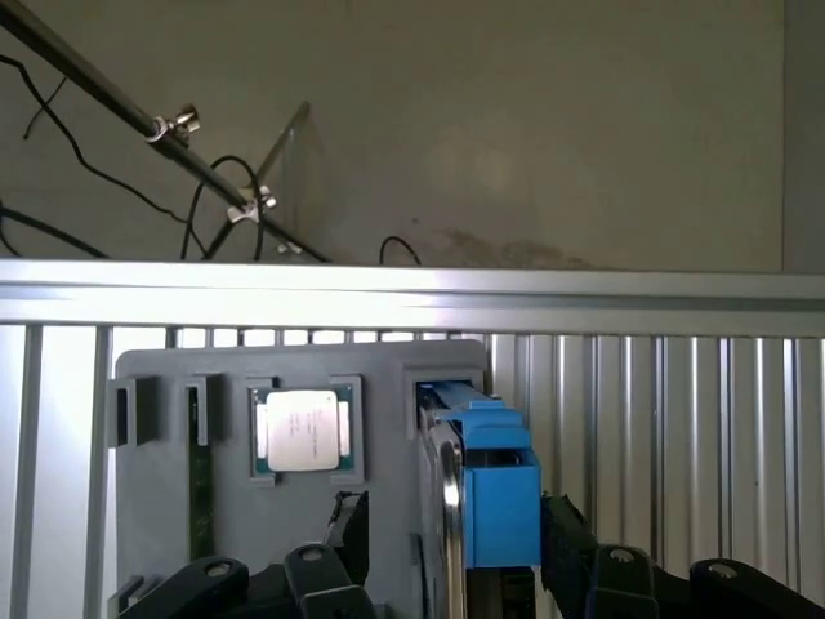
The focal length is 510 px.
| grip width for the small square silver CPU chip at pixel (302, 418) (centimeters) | 3.7 |
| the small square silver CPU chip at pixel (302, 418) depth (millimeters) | 271 |
